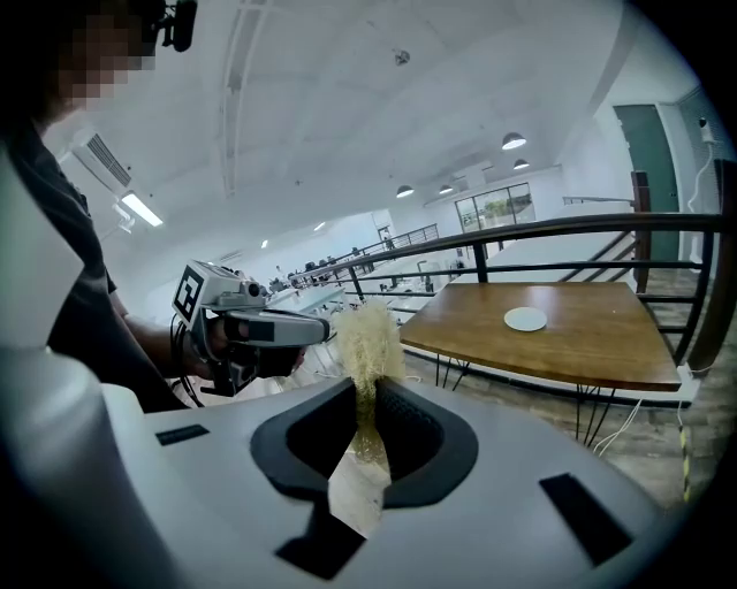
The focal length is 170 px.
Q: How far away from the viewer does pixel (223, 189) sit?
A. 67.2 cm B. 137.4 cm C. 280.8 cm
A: C.
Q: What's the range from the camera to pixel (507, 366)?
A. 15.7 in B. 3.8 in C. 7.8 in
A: A.
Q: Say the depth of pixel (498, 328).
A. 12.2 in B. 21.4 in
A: B.
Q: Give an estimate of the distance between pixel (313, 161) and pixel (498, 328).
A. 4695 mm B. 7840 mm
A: A.
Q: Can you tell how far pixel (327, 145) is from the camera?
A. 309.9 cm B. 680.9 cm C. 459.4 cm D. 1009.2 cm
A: A.
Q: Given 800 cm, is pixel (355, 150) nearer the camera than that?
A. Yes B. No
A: A.
